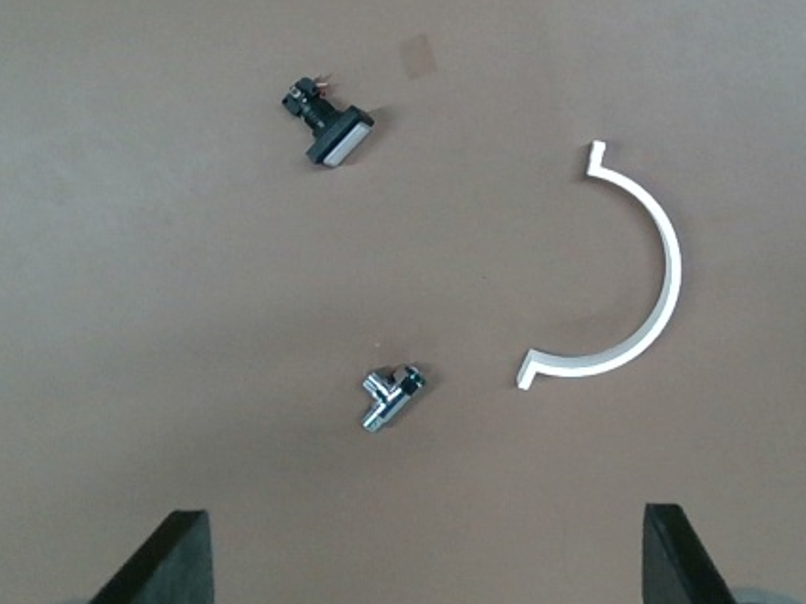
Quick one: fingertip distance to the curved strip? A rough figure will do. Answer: 40 centimetres
